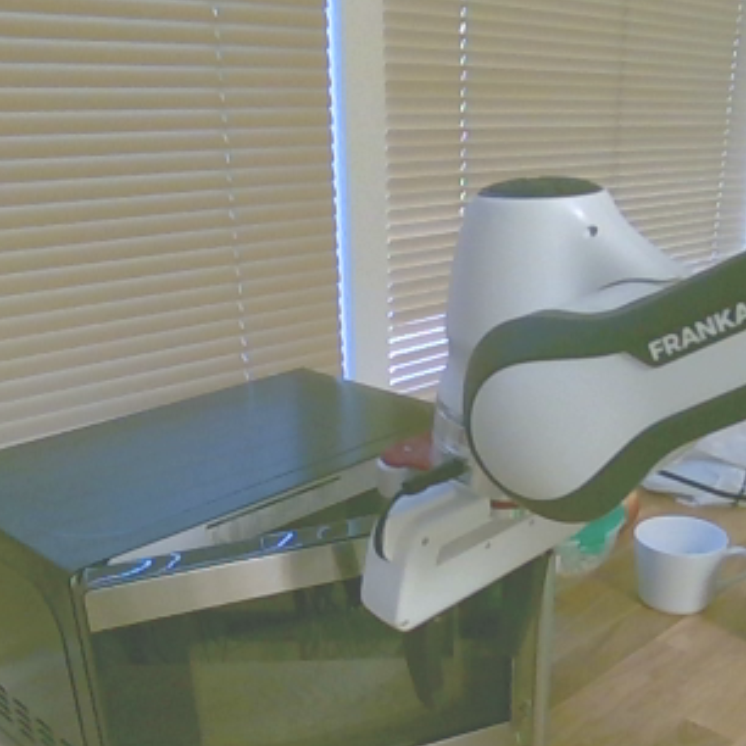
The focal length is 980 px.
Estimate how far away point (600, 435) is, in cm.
41.8
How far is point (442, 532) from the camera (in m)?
0.568
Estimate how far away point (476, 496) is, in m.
0.583
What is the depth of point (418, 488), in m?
0.557
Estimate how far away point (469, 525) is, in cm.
58.7
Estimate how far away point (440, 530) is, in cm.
56.6
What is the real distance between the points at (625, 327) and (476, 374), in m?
0.082
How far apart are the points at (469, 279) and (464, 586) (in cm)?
19.1
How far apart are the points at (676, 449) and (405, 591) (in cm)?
20.9
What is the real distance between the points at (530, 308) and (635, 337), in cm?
12.8
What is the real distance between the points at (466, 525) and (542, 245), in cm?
17.0
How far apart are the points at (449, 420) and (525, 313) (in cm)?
8.5
